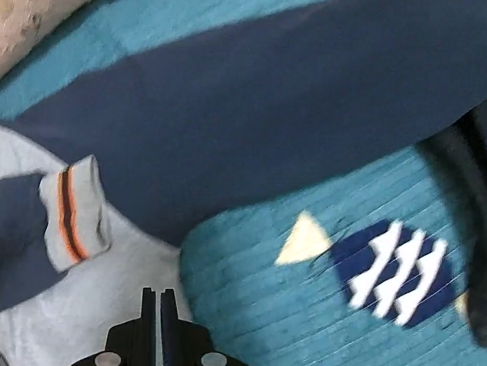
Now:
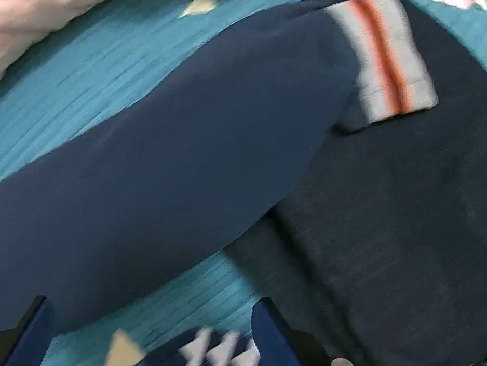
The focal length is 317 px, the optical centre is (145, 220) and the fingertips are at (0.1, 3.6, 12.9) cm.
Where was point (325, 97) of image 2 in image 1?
out of view
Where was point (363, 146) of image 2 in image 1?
out of view
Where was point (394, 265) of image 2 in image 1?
out of view
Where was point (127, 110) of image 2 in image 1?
[321, 2]
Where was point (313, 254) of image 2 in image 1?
out of view
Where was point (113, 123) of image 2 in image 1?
[308, 9]
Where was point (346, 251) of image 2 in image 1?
out of view
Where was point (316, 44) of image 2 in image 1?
out of view
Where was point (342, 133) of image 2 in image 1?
out of view
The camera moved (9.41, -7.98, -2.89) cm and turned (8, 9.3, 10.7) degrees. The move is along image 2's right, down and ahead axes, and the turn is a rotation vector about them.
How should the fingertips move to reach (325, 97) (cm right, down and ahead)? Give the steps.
In image 1: out of view, so can't triangulate
Depth by eye ≈ 16.7 cm
Right of the camera ≈ 11.5 cm
Down from the camera ≈ -7.8 cm
Offset = (right, down, depth) - fingertips = (11.5, -7.8, 16.7) - (0.1, 3.6, 12.9) = (11.4, -11.4, 3.8) cm
Between the fingers? no
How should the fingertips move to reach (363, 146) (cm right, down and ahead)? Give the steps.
In image 1: out of view, so can't triangulate
Depth by eye ≈ 16.5 cm
Right of the camera ≈ 14.1 cm
Down from the camera ≈ -4.8 cm
Offset = (right, down, depth) - fingertips = (14.1, -4.8, 16.5) - (0.1, 3.6, 12.9) = (14.0, -8.4, 3.6) cm
Between the fingers? no
